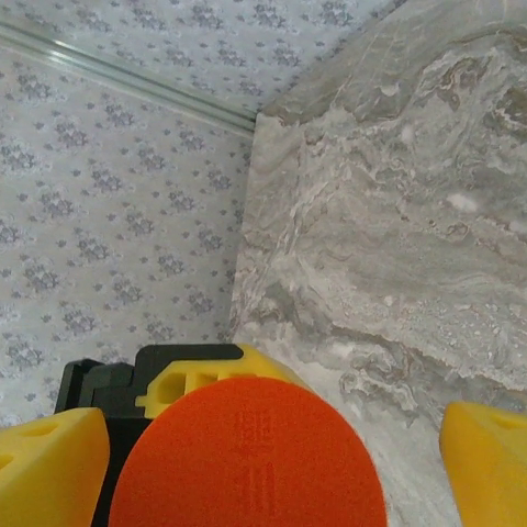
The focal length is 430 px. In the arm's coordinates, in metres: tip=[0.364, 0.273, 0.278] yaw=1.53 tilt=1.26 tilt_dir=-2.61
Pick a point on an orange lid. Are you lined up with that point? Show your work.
Orange lid: pixel (251, 450)
Spot straight below the gripper: (274, 426)
Offset right in the picture: about 0.009 m, ignoring height (the point only appears left of the landing spot because of the viewpoint)
Offset up in the picture: about -0.007 m
Picture right, in the arm's axes = (cos(yaw), sin(yaw)) = (cos(1.53), sin(1.53)) = (0.041, 0.999)
Picture up, in the arm's axes = (-sin(yaw), cos(yaw)) = (-0.999, 0.041)
Move = offset right * picture right + offset up * picture up = 0.009 * (0.041, 0.999) + (-0.007) * (-0.999, 0.041) = (0.007, 0.009) m
New position = tip + move = (0.364, 0.273) + (0.007, 0.009) = (0.371, 0.282) m
Length of the move = sqrt(0.007^2 + 0.009^2) = 0.011 m
Lined up (within 0.02 m)? 0.011 < 0.02, so yes
